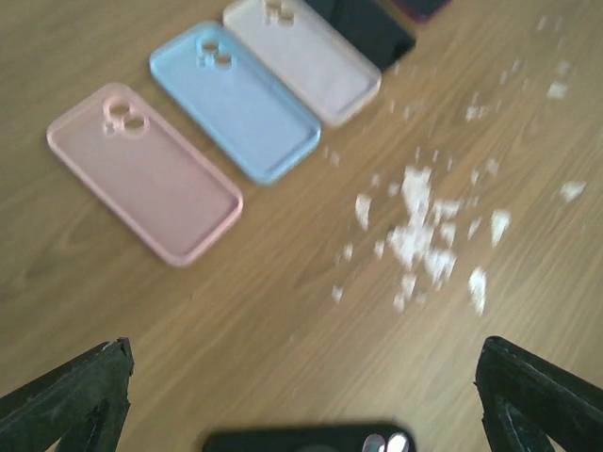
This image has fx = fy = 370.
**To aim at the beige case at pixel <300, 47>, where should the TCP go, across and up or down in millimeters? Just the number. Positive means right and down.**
[-1, -78]

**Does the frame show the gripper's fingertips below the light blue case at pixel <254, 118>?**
yes

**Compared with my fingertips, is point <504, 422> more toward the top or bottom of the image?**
bottom

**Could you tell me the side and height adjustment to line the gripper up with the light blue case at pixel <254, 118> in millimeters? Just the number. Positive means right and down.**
[-40, -22]

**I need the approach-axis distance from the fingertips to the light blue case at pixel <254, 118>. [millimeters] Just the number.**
259

